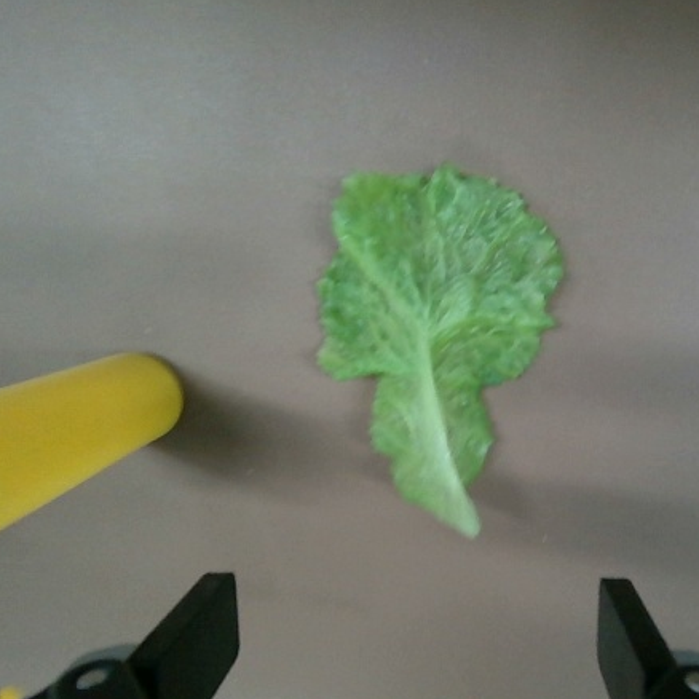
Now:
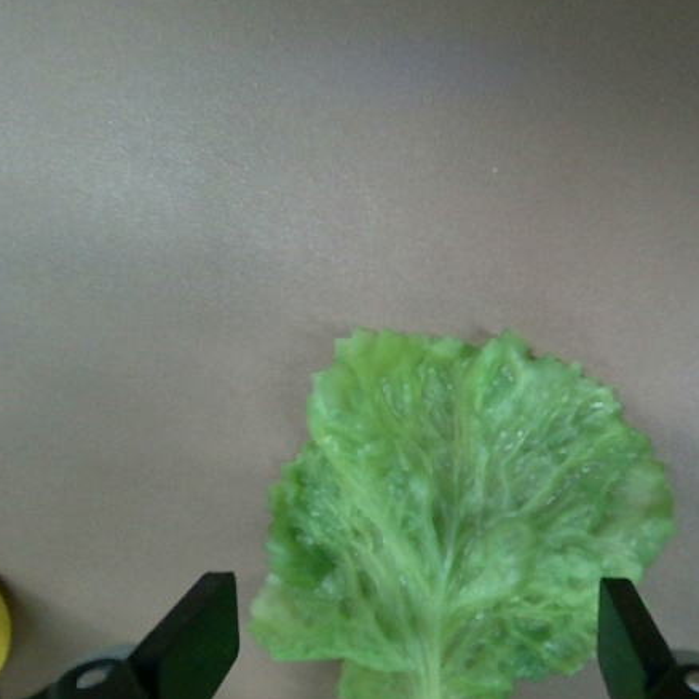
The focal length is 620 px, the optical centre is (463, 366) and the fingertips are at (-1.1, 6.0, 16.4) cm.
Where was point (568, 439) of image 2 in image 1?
[494, 228]
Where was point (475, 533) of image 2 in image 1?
[442, 289]
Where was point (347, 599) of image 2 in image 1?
[373, 344]
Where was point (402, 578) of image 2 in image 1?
[403, 321]
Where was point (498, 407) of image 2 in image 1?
[445, 211]
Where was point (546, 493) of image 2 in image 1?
[483, 262]
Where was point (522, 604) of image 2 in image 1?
[478, 333]
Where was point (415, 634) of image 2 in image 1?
[415, 353]
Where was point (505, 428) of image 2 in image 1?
[451, 223]
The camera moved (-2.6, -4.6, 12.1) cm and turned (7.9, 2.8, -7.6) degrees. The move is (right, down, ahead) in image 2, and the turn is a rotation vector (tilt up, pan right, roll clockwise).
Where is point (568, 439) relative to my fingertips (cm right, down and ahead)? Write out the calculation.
In image 1: (494, 228)
Lens distortion: small
With the camera's turn undone = (494, 228) rotated by (-7.9, -2.8, 7.6) degrees = (475, 319)
Shift in y = 319 - 439 = -120 px
Pixels from centre = 319 - 366 = -47 px
Depth = (focal length · move down - pixels from centre · move ahead) / shift = (620 · (-4.6) - (-47) · 12.1) / (-120) = (-2852 - (-568.7)) / (-120) = -2283.3 / (-120) = 19.0 cm
Right of the camera = (x - centre x) · depth / focal length = (568 - 463) · 19.0 / 620 = 3.2 cm
Down from the camera = (y - centre y) · depth / focal length = (439 - 366) · 19.0 / 620 = 2.2 cm
Offset = (right, down, depth) - fingertips = (3.2, 2.2, 19.0) - (-1.1, 6.0, 16.4) = (4.3, -3.8, 2.6) cm
Between the fingers? no
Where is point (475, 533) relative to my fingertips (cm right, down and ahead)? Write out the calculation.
In image 1: (442, 289)
Lens distortion: small
With the camera's turn undone = (442, 289) rotated by (-7.9, -2.8, 7.6) degrees = (417, 370)
Shift in y = 370 - 533 = -163 px
Pixels from centre = 370 - 366 = 4 px
Depth = (focal length · move down - pixels from centre · move ahead) / shift = (620 · (-4.6) - 4 · 12.1) / (-163) = (-2852 - 48.4) / (-163) = -2900.4 / (-163) = 17.8 cm
Right of the camera = (x - centre x) · depth / focal length = (475 - 463) · 17.8 / 620 = 0.3 cm
Down from the camera = (y - centre y) · depth / focal length = (533 - 366) · 17.8 / 620 = 4.8 cm
Offset = (right, down, depth) - fingertips = (0.3, 4.8, 17.8) - (-1.1, 6.0, 16.4) = (1.4, -1.2, 1.4) cm
Between the fingers? no
